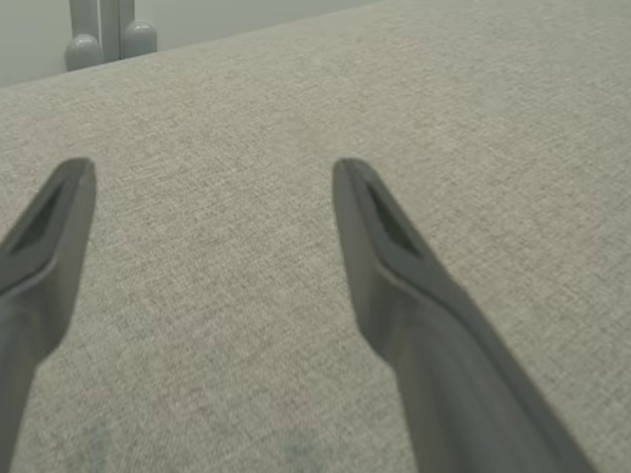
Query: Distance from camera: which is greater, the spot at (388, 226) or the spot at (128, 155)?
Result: The spot at (128, 155)
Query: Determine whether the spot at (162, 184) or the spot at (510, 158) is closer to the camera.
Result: The spot at (162, 184)
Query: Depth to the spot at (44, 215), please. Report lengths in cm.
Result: 8.4 cm
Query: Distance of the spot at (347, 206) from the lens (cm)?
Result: 10.3 cm
